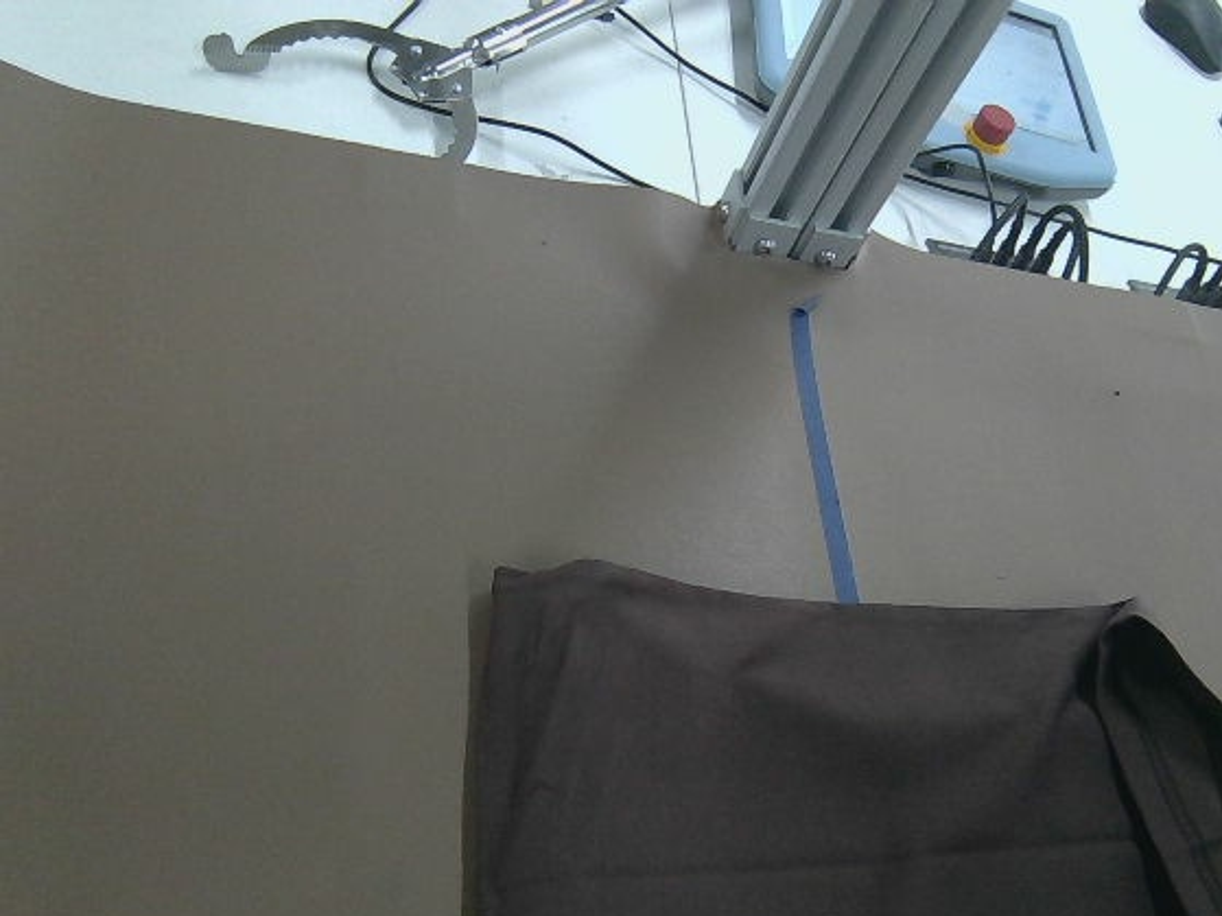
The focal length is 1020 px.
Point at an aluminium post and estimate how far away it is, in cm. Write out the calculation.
Pixel: (820, 130)
Edges: (790, 74), (917, 152)
Apparent size = sqrt((917 - 790)^2 + (152 - 74)^2) = 149 px
Actual size: about 6.5 cm
Depth = focal length * actual size / apparent size = 1020 * 6.5 / 149 = 44.5 cm
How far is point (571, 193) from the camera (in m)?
0.474
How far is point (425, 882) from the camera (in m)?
0.310
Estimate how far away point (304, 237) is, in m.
0.413
